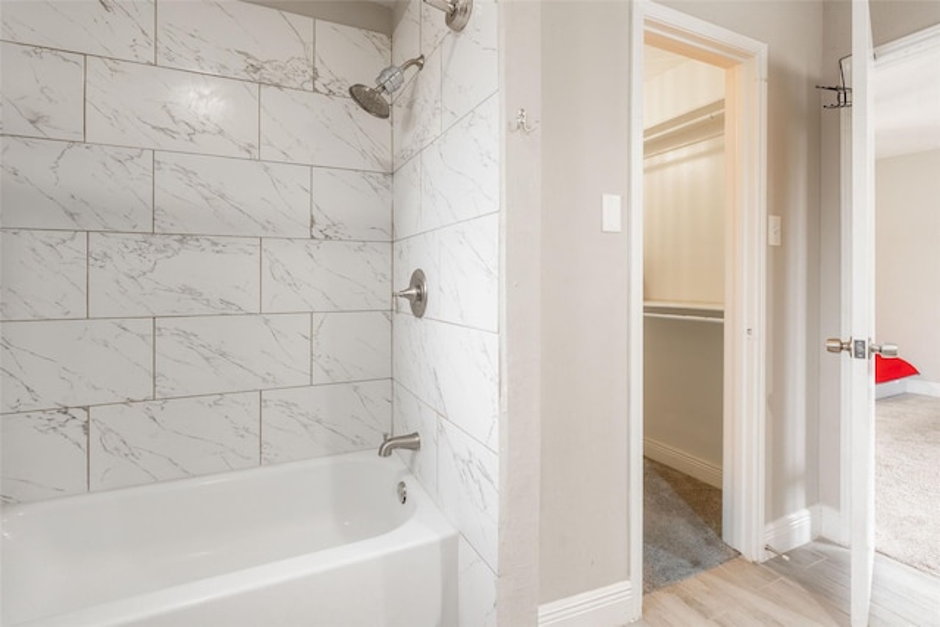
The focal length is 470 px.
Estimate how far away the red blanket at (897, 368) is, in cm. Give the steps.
Edge pixels: (874, 373), (919, 373)
True size ≈ 35.8 cm
Size in the image = 919 - 874 = 45 px
Distance = focal length × true size / size in the image = 470 × 35.8 / 45 = 373.9 cm
